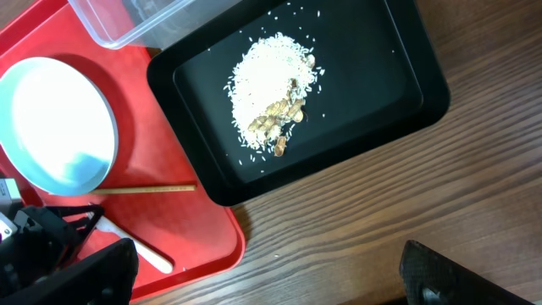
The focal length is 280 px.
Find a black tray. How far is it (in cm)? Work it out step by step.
Pixel: (383, 100)
Opposite edges: (174, 129), (423, 27)
Size in pixels = sqrt((423 - 174)**2 + (129 - 27)**2) = 269 px
Real size ~ 26.9 cm
Depth = focal length * real size / size in pixels = 280 * 26.9 / 269 = 28.0 cm
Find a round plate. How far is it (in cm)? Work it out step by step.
Pixel: (59, 135)
Opposite edges: (58, 61), (58, 194)
Size in pixels = 194 - 61 = 133 px
Real size ~ 18.3 cm
Depth = focal length * real size / size in pixels = 280 * 18.3 / 133 = 38.5 cm
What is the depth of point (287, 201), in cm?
34.4
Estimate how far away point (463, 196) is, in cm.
30.5
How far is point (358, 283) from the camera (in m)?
0.352
